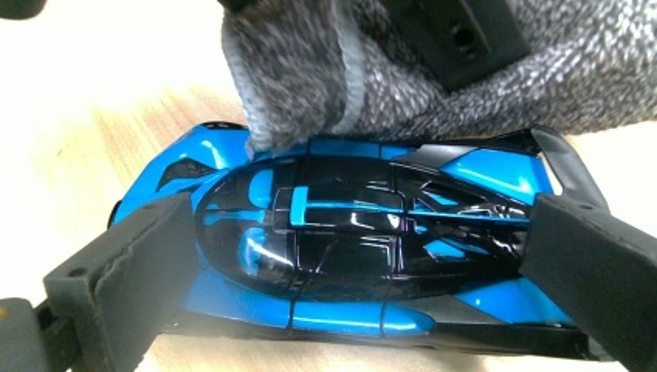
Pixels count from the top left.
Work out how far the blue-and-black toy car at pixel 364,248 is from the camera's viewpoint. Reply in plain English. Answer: About 89 mm.
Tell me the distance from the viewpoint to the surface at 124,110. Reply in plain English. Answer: The surface at 124,110 sits about 149 mm away.
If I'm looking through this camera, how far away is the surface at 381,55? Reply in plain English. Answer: I'd estimate 90 mm.
